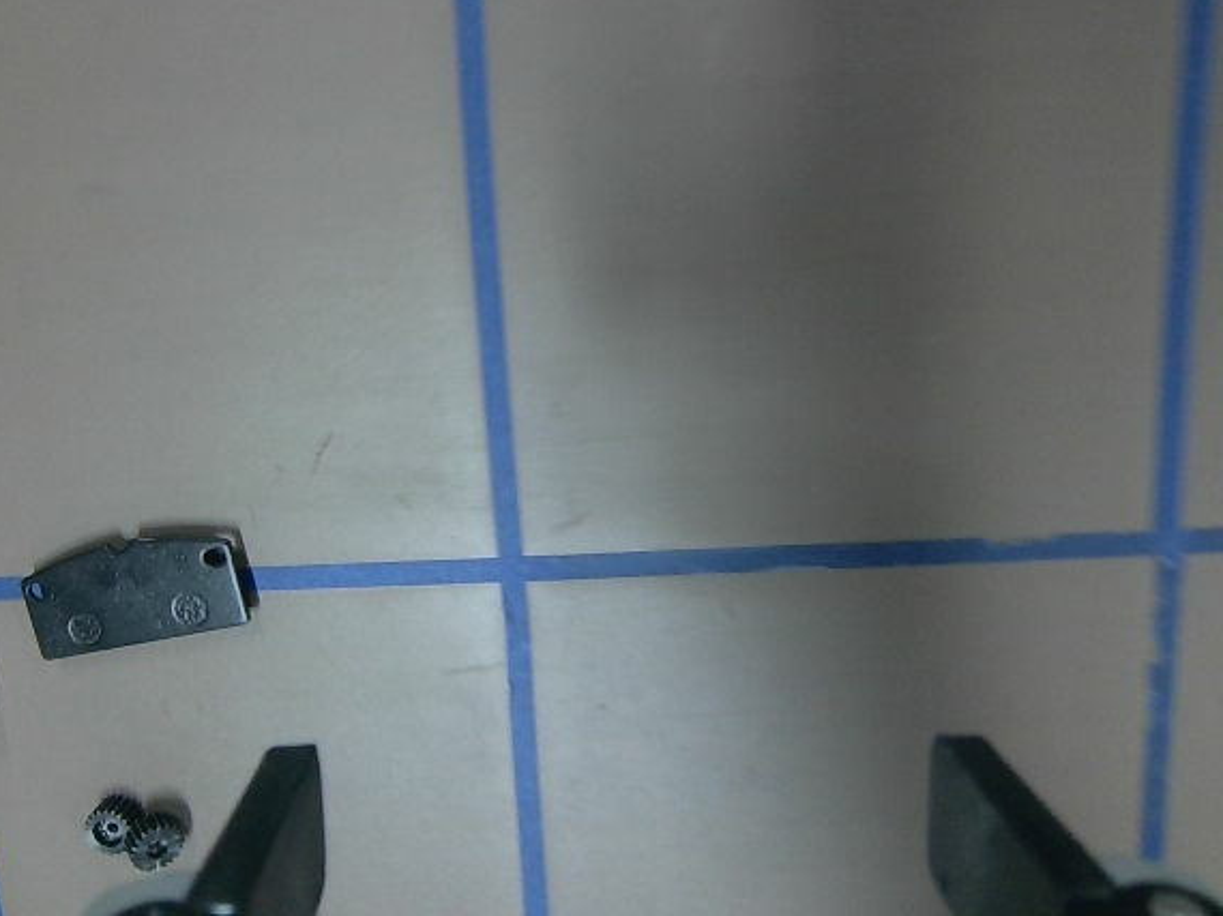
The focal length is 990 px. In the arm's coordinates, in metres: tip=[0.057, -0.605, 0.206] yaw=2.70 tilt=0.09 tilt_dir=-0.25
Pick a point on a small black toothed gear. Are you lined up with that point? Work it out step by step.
Small black toothed gear: pixel (110, 824)
Where the gripper would land: (628, 480)
Offset right in the picture ≈ -0.219 m
Offset up in the picture ≈ -0.145 m
Picture right, in the arm's axes = (cos(yaw), sin(yaw)) = (cos(2.70), sin(2.70)) = (-0.904, 0.427)
Picture up, in the arm's axes = (-sin(yaw), cos(yaw)) = (-0.427, -0.904)
Move = offset right * picture right + offset up * picture up = -0.219 * (-0.904, 0.427) + (-0.145) * (-0.427, -0.904) = (0.260, 0.038) m
Goal = tip + move = (0.057, -0.605) + (0.260, 0.038) = (0.317, -0.567) m
Distance to move = sqrt(0.260^2 + 0.038^2) = 0.263 m
Lined up (within 0.02 m)? 0.263 >= 0.02, so no
